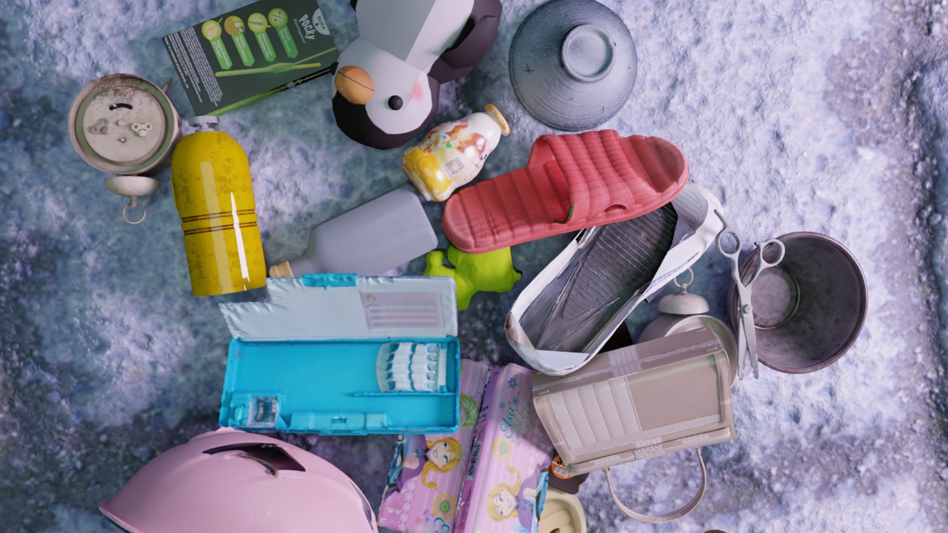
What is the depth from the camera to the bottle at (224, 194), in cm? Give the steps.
Opposite edges: (201, 116), (230, 293)
Real size parallel to the image plane ≈ 17.0 cm
Apparent size = √((230 − 201)² + (293 − 116)²) = 179 px
Focal length ≈ 680 px
Distance from the camera = focal length × real size / apparent size = 680 × 17.0 / 179 = 64.6 cm
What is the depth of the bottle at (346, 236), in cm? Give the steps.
Opposite edges: (269, 275), (422, 204)
Real size parallel to the image plane ≈ 16.7 cm
Apparent size = √((422 − 269)² + (275 − 204)²) = 169 px
Distance from the camera = focal length × real size / apparent size = 680 × 16.7 / 169 = 67.2 cm
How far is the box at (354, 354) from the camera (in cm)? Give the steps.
Opposite edges: (228, 354), (459, 354)
Real size parallel to the image plane ≈ 22.3 cm
Apparent size = 459 − 228 = 231 px
Distance from the camera = focal length × real size / apparent size = 680 × 22.3 / 231 = 65.6 cm
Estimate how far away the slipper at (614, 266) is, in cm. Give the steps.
Opposite edges: (519, 356), (703, 186)
Real size parallel to the image plane ≈ 25.2 cm
Apparent size = √((703 − 519)² + (356 − 186)²) = 251 px
Distance from the camera = focal length × real size / apparent size = 680 × 25.2 / 251 = 68.3 cm
